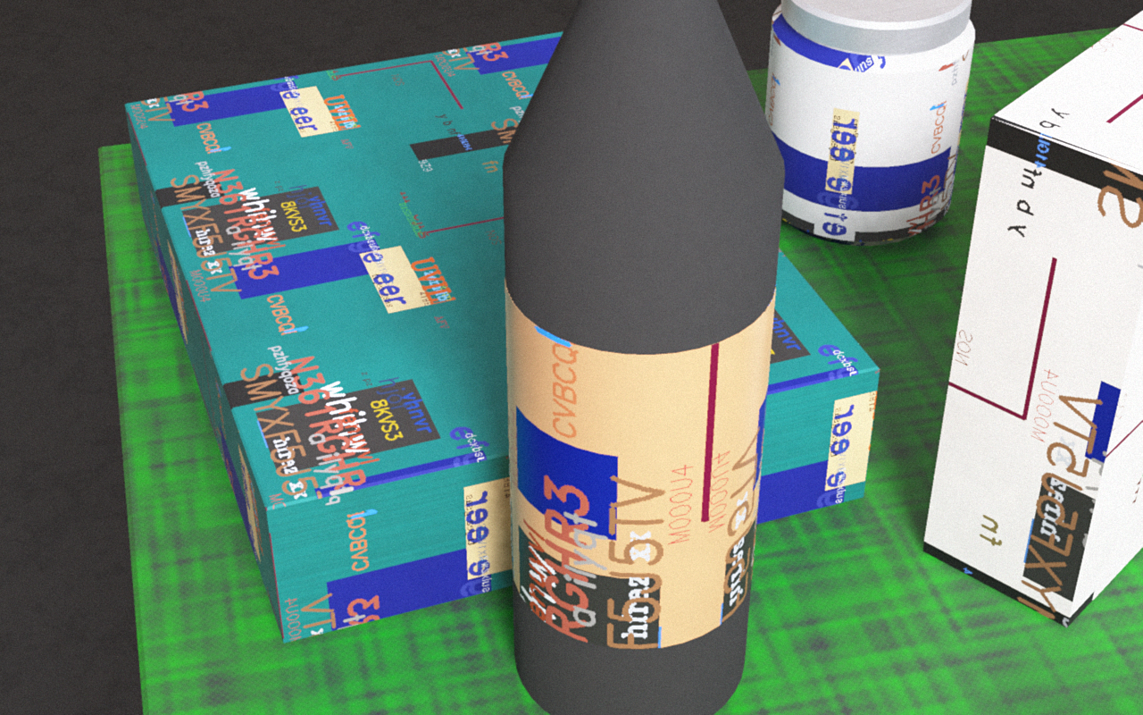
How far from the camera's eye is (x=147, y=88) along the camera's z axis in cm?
264.9

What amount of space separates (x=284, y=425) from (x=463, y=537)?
7.0 cm

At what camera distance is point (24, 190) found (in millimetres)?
2421

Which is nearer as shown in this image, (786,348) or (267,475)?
(267,475)

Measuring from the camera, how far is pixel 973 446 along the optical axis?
0.603 metres

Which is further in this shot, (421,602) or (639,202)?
(421,602)

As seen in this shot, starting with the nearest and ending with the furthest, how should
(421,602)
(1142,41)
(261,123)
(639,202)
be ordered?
(639,202), (1142,41), (421,602), (261,123)

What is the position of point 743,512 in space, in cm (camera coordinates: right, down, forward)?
(5.1, 4.6, 53.9)

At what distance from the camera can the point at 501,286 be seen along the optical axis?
2.195ft

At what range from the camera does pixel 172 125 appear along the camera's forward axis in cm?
76.4

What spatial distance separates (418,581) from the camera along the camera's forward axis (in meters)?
0.611

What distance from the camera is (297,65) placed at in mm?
2705

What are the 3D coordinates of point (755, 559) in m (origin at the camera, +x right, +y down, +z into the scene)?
(0.064, 0.070, 0.640)

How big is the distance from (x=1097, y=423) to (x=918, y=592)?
0.097 metres

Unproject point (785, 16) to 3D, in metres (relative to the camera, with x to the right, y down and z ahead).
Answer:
(0.090, -0.143, 0.767)

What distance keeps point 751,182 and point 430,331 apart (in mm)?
203

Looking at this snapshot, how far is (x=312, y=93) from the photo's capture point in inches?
30.96

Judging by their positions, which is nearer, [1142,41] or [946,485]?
[1142,41]

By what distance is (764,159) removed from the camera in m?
0.477

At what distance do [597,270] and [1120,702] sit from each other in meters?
0.244

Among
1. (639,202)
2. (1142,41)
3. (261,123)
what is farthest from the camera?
(261,123)

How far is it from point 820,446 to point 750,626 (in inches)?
2.80

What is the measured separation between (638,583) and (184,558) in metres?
0.188
